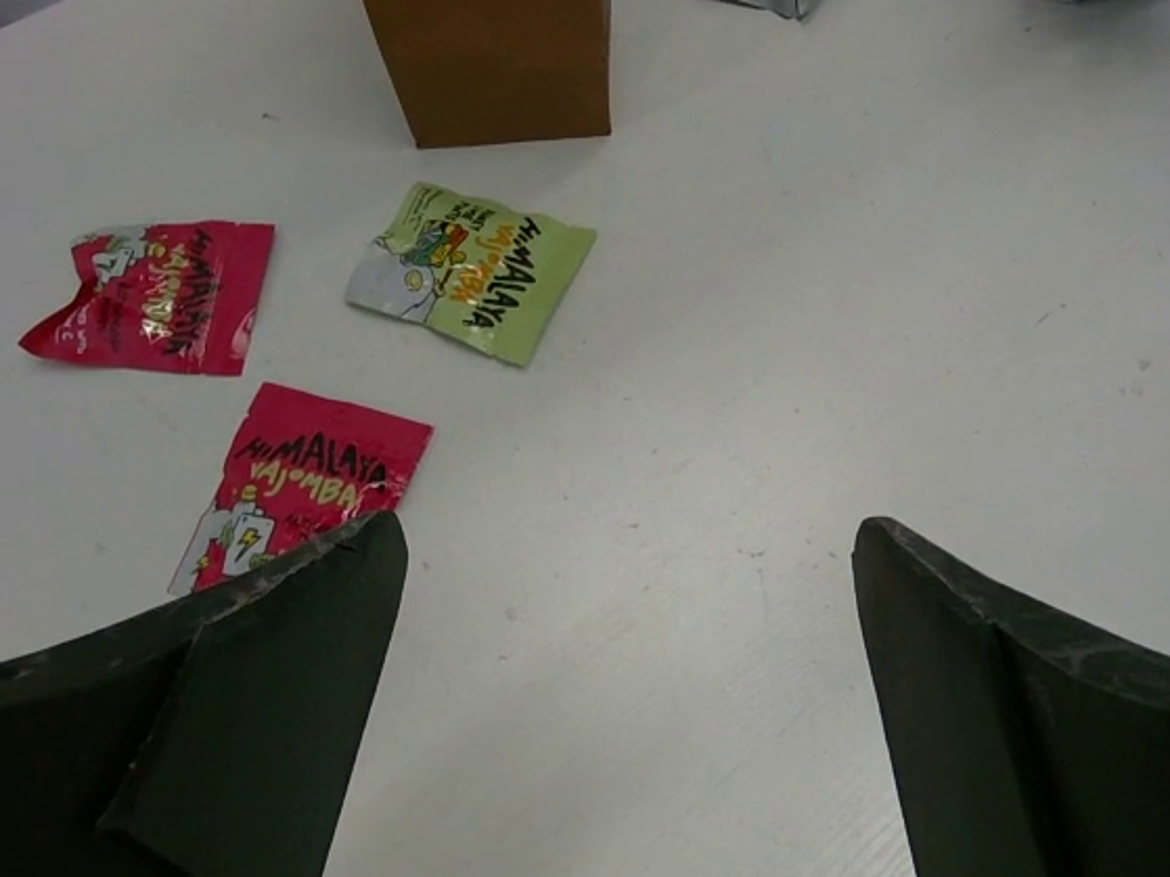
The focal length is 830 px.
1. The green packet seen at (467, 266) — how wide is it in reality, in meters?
0.101 meters
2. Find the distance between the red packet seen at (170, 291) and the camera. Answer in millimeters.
415 millimeters
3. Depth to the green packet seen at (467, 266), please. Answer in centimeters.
41.8 centimeters
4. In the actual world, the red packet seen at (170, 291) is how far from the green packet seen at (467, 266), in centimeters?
15.2 centimeters
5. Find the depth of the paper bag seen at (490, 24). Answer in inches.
15.5 inches
